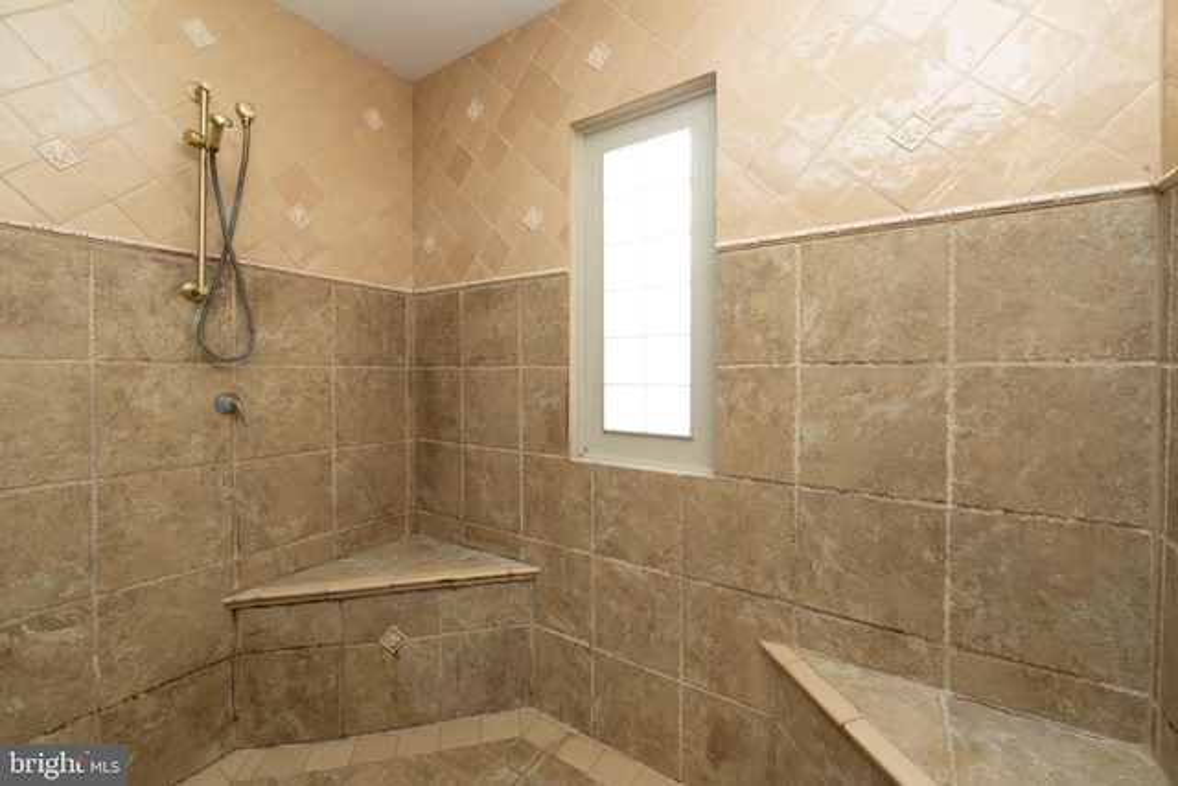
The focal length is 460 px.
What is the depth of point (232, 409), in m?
1.470
